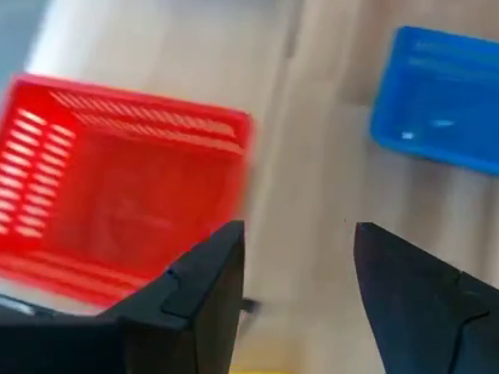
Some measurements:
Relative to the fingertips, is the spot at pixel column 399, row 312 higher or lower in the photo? Lower.
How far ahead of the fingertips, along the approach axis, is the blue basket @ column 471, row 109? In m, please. 0.300 meters.
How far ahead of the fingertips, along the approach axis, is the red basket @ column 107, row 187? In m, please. 0.225 meters.
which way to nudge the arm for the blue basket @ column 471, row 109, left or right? Right.
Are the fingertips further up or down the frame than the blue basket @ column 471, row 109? Down.
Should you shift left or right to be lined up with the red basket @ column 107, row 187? Left.
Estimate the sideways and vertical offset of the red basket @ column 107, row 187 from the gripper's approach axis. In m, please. Left: 0.156 meters; down: 0.075 meters.
